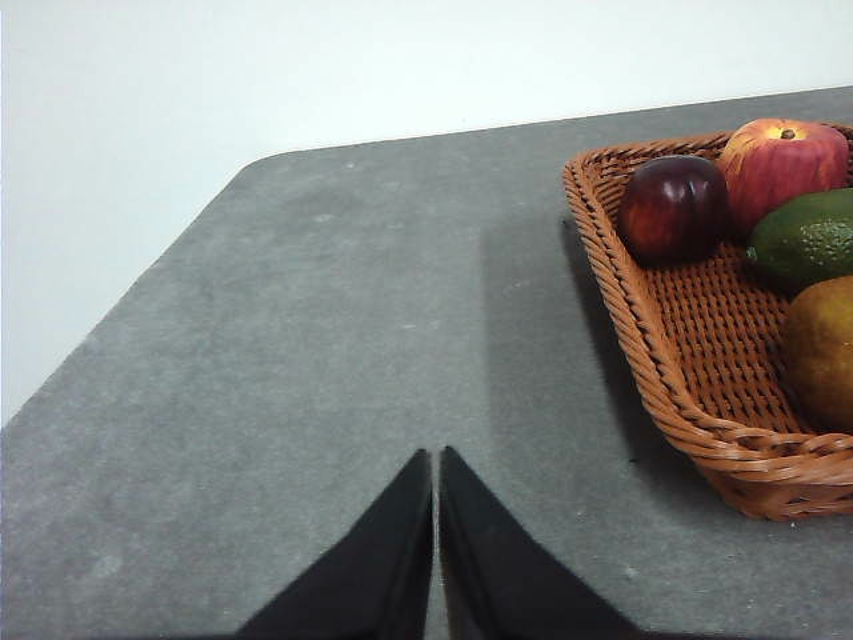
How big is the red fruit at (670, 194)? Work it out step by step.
Actual span ~ 6.0 cm
Opposite edges: (668, 157), (674, 260)
Span in pixels = sqrt((674 - 668)**2 + (260 - 157)**2) = 103 px
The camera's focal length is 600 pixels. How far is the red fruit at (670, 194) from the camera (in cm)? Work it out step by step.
Distance = focal length * actual span / span in pixels = 600 * 6.0 / 103 = 35.0 cm
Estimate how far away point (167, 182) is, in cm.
74.1
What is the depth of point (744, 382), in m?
0.281
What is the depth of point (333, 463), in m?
0.287
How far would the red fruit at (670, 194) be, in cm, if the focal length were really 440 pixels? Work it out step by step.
Distance = focal length * actual span / span in pixels = 440 * 6.0 / 103 = 25.6 cm
